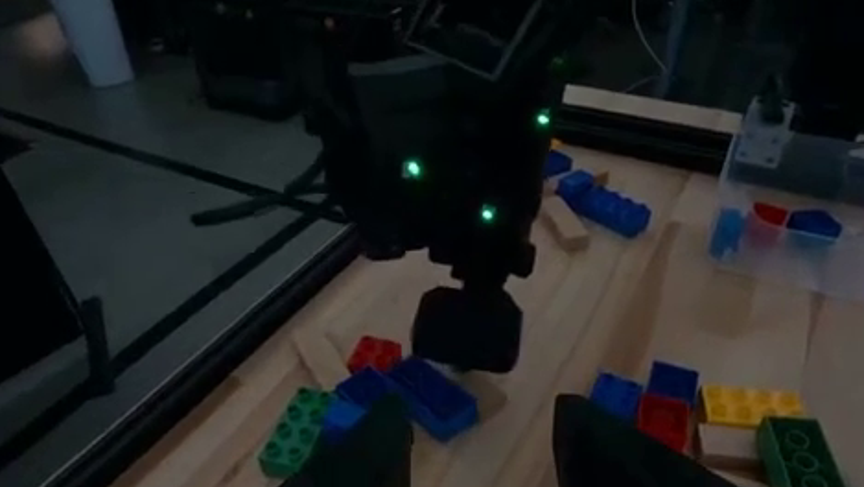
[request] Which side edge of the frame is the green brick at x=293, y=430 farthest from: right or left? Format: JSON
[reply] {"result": "right"}
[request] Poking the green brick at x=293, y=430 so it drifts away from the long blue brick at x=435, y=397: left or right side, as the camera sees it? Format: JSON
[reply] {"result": "right"}
